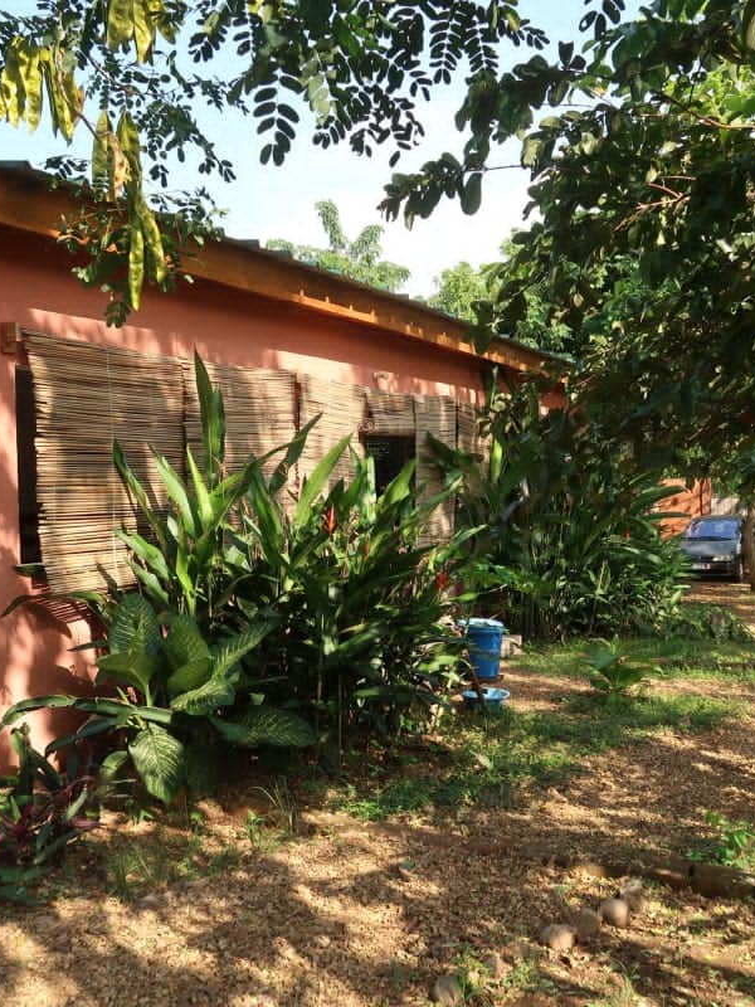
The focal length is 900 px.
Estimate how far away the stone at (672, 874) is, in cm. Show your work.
Endpoints: (648, 873), (688, 877)
Actual span ≈ 16.0 cm
Apparent span = √((688 − 648)² + (877 − 873)²) = 40 px
Distance from the camera = focal length × actual span ÷ apparent span = 900 × 16.0 ÷ 40 = 360.0 cm
